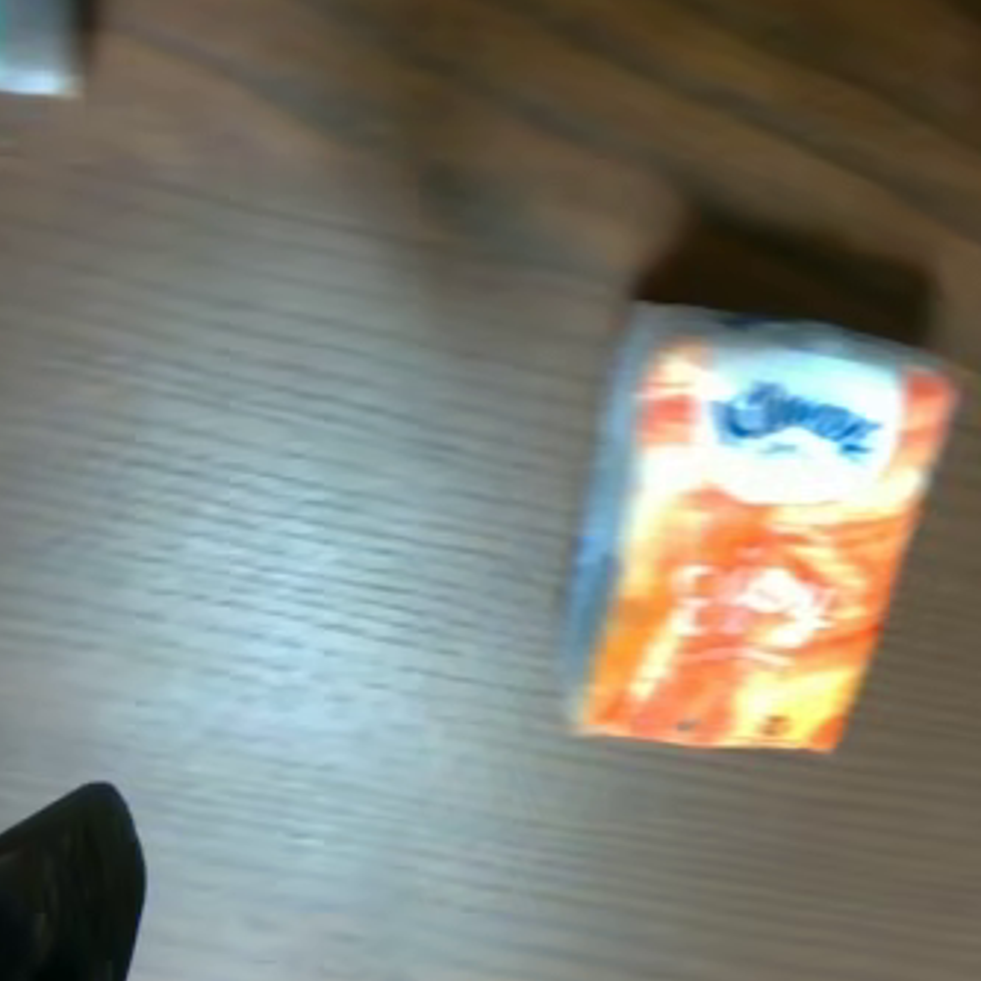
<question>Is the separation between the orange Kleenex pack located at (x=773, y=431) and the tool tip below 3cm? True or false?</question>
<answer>False.</answer>
